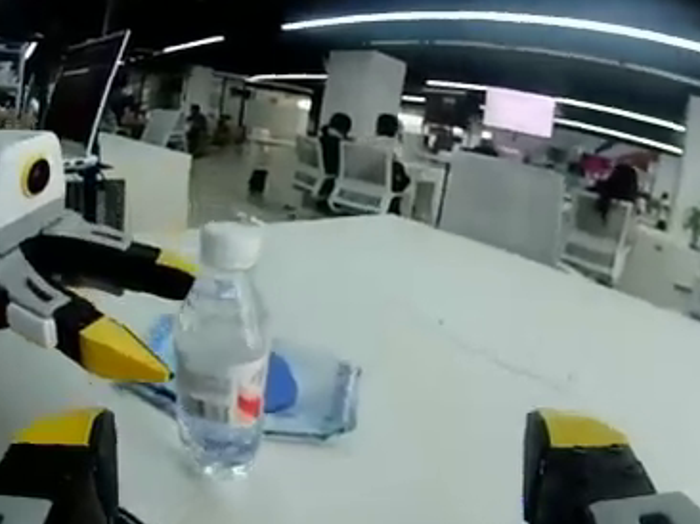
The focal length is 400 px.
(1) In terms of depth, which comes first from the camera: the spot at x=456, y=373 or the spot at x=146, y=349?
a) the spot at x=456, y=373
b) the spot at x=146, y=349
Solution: b
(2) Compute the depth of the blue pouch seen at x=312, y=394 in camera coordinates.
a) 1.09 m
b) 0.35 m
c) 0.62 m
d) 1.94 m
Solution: b
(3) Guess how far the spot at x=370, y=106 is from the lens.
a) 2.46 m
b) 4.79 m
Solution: b
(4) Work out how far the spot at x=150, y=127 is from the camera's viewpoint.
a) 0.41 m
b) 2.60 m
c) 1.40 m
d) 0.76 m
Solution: b
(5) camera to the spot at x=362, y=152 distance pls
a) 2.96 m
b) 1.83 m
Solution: a
